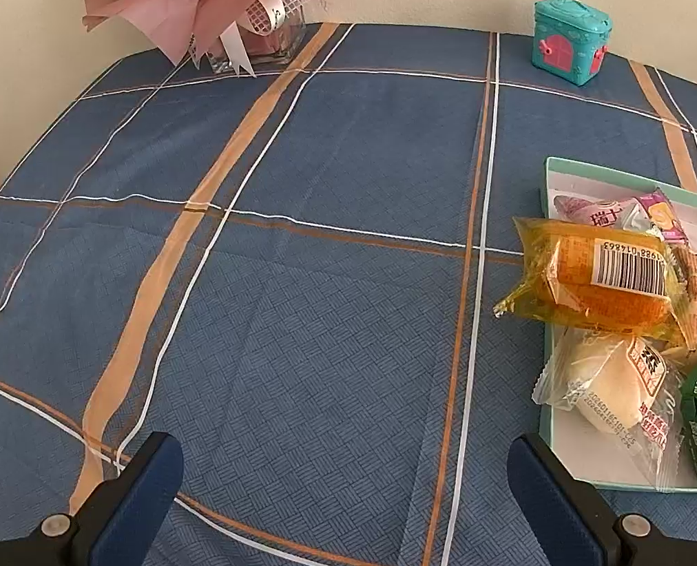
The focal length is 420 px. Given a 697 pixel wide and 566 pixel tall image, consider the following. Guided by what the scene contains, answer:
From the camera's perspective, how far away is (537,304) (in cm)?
19.6

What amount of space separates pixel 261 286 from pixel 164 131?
26.5cm

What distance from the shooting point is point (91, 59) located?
63.8 cm

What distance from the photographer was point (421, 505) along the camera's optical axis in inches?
7.72

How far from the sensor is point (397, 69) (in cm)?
42.8

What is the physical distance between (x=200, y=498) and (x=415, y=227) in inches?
9.04

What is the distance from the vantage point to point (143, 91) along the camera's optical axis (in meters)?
0.509

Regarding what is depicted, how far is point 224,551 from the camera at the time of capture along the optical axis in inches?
7.52

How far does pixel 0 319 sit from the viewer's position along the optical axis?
311 millimetres

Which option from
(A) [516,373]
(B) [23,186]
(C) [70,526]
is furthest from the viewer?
(B) [23,186]

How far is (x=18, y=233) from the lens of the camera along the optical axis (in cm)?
38.1

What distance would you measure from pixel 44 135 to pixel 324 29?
17.98 inches

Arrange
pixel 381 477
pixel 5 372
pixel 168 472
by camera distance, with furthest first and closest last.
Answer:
pixel 5 372 > pixel 381 477 > pixel 168 472

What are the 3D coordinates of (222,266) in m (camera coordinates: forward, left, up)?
(0.303, 0.093, 0.013)

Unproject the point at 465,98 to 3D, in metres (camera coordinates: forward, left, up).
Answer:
(0.382, -0.116, 0.185)

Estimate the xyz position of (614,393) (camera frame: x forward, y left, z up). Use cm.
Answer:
(17.0, -12.9, -5.0)

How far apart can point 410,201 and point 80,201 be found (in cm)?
33.9

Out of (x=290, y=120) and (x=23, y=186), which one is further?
(x=23, y=186)

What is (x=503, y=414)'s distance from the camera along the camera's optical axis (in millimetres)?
219

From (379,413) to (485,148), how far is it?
0.795 ft

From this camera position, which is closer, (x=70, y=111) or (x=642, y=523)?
(x=642, y=523)

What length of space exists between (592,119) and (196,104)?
434 mm

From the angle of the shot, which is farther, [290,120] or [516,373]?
[290,120]
